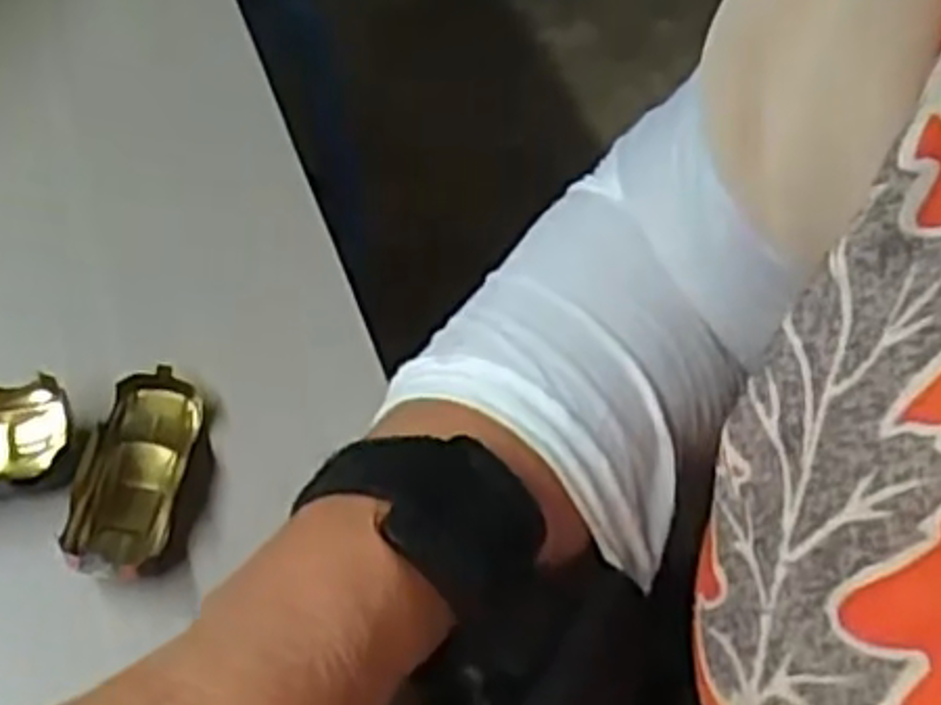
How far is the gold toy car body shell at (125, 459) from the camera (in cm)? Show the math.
Opposite edges: (166, 365), (101, 575)
Real span ≈ 6.3 cm
Span in the image = sqrt((166 - 101)^2 + (575 - 365)^2) = 220 px
Focal length ≈ 1220 px
Distance from the camera = focal length * real span / span in the image = 1220 * 6.3 / 220 = 34.9 cm
